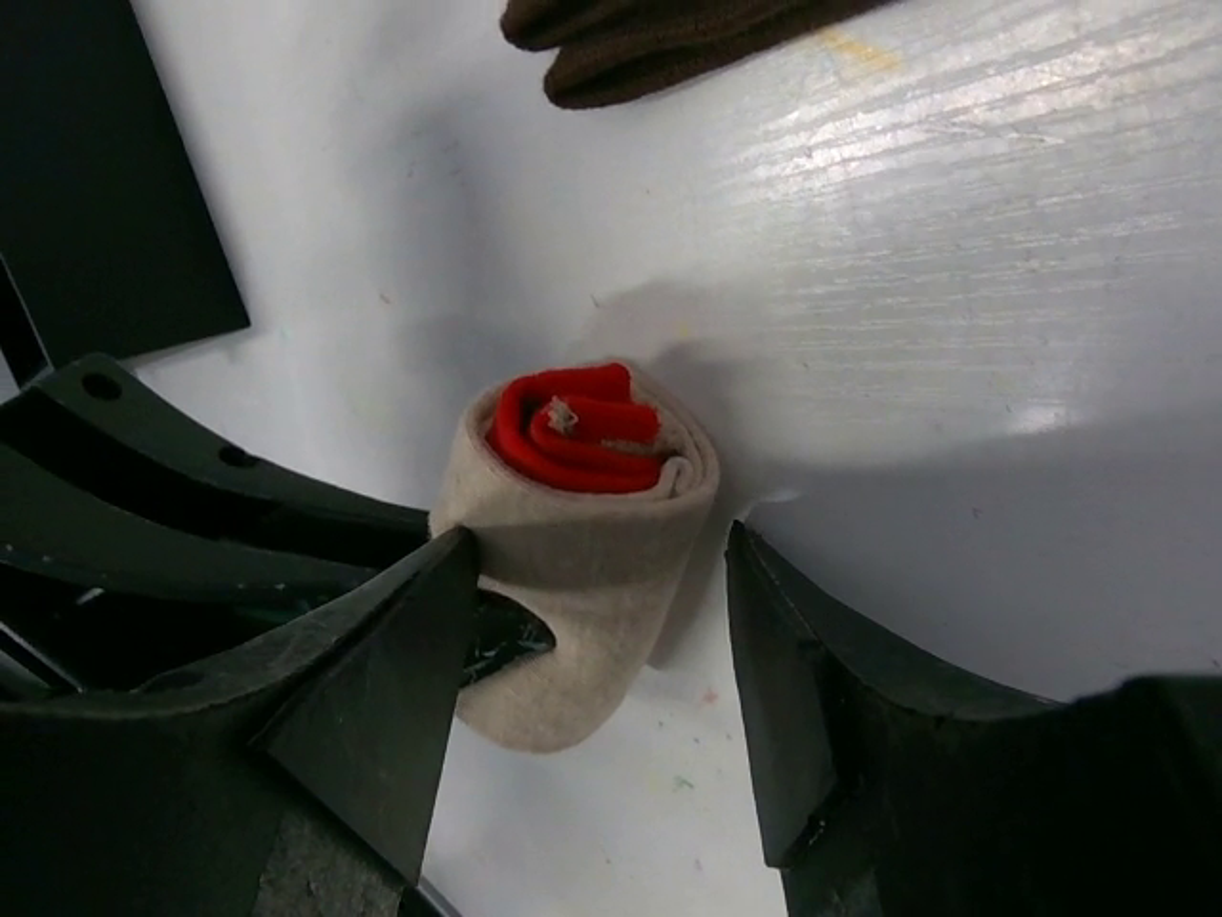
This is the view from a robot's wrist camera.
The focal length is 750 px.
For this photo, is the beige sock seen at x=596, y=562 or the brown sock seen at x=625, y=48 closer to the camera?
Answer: brown sock
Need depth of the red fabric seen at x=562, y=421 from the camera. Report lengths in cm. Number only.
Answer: 13.0
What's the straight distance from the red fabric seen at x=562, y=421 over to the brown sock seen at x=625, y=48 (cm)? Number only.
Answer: 5.9
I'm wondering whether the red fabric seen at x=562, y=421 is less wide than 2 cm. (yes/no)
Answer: no
